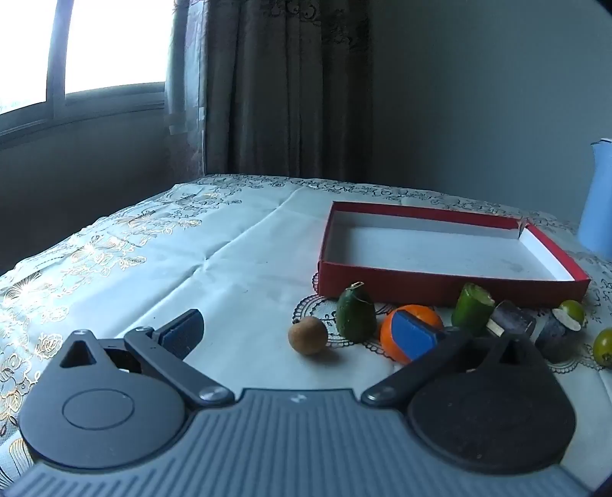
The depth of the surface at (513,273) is 0.272 meters.
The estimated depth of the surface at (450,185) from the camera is 1.083 meters.
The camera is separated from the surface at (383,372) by 0.170 meters.
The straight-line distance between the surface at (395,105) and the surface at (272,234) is 1.079 meters.
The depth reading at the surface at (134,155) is 0.725 meters.
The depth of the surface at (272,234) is 0.366 meters.
